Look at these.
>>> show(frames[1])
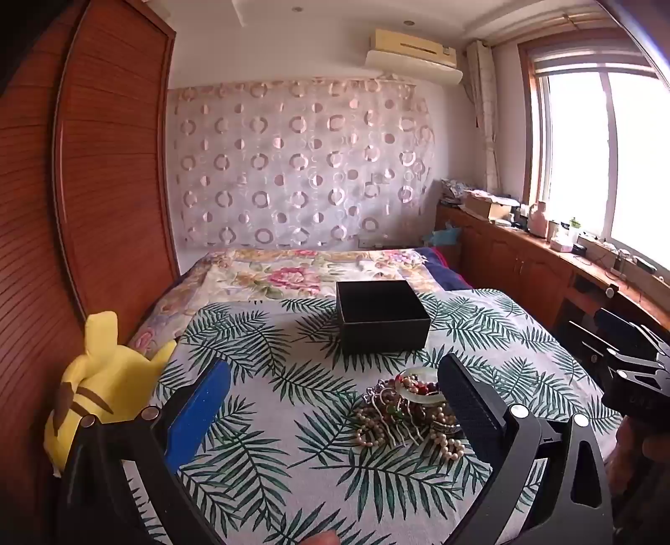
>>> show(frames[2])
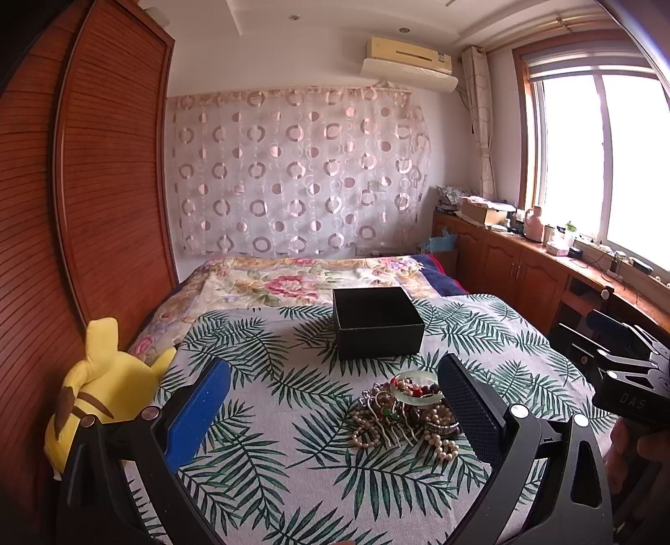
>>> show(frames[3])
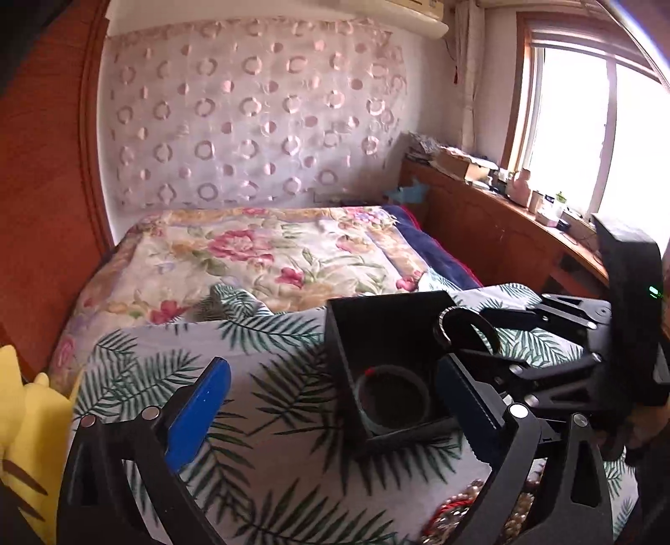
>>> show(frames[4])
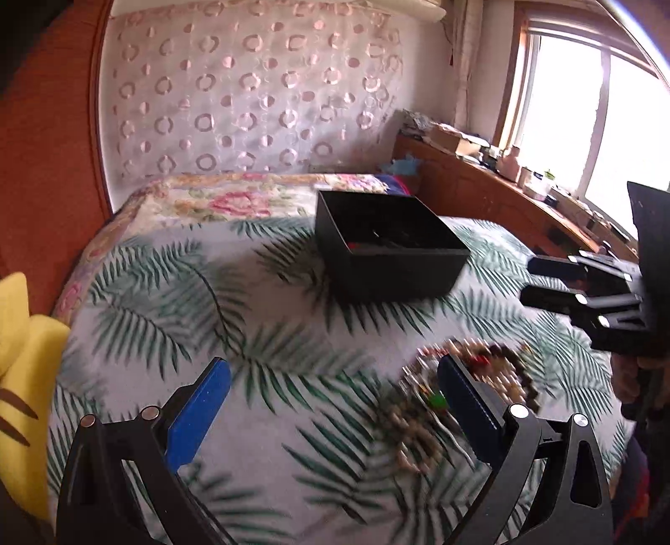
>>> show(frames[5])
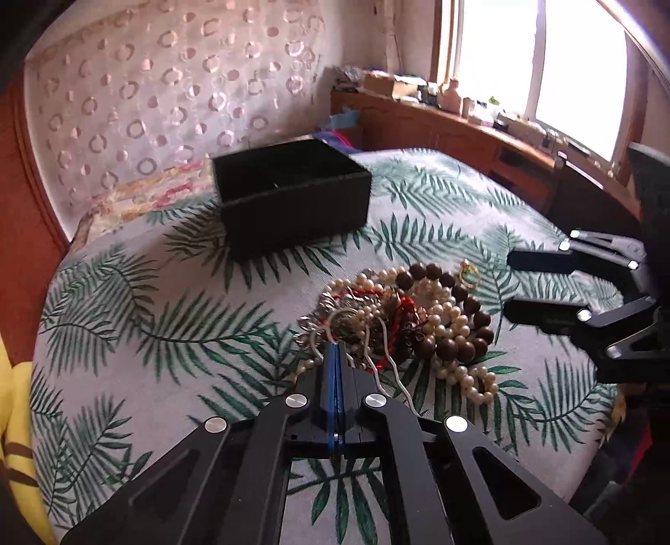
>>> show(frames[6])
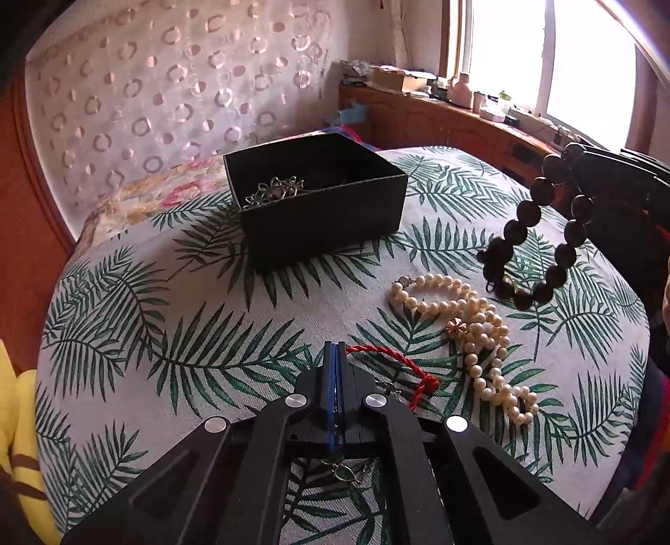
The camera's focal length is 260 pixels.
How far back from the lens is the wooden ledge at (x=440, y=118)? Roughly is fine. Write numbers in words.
One hundred sixteen centimetres
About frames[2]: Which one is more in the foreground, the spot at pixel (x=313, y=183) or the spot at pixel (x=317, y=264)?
The spot at pixel (x=317, y=264)
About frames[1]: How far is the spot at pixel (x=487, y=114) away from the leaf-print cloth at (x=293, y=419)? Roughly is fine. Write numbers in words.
Two hundred forty-six centimetres
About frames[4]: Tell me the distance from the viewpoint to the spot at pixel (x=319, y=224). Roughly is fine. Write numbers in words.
Twenty-seven centimetres
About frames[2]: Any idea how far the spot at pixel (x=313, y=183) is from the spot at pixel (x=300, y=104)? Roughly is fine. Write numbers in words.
Seventy-two centimetres
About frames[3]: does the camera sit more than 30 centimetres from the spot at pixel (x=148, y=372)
No
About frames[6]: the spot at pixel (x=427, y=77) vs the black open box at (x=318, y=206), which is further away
The spot at pixel (x=427, y=77)
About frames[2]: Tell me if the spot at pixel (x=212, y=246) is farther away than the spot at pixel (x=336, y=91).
Yes
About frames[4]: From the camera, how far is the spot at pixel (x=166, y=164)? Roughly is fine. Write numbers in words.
One hundred fifty centimetres
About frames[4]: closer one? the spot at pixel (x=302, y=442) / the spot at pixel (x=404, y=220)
The spot at pixel (x=302, y=442)
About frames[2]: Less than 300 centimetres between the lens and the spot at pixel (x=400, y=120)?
Yes
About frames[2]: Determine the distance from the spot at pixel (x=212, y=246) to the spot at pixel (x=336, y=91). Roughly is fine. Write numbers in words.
One hundred seventy-four centimetres
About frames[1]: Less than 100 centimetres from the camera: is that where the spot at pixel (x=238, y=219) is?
No
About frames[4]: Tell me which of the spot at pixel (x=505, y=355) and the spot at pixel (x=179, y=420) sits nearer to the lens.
The spot at pixel (x=179, y=420)
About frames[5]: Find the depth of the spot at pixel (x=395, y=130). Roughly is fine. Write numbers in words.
One hundred forty-five centimetres
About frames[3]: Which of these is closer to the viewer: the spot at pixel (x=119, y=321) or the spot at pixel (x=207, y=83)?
The spot at pixel (x=119, y=321)
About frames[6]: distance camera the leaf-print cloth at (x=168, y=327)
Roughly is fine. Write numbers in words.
Sixteen centimetres
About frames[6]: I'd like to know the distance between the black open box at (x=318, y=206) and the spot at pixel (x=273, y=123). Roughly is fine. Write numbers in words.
Two hundred one centimetres
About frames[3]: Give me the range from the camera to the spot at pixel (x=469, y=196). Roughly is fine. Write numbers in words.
One hundred forty-one centimetres
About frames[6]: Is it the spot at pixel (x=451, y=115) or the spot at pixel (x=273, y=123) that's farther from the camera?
The spot at pixel (x=273, y=123)
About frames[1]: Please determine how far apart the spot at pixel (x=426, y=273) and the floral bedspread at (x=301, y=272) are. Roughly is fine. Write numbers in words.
Sixty-six centimetres
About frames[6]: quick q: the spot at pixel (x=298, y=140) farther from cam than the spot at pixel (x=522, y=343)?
Yes
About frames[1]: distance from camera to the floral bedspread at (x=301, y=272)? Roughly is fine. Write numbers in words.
One hundred thirty-three centimetres
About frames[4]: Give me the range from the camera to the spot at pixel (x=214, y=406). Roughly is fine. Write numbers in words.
Nine centimetres
